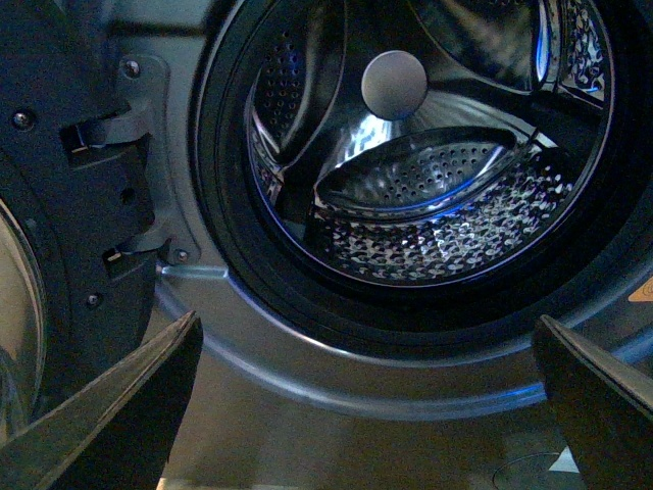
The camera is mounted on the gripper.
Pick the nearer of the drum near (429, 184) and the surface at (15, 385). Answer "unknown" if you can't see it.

The surface at (15, 385)

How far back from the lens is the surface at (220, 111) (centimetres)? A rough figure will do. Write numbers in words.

Twenty-seven centimetres

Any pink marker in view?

Nope

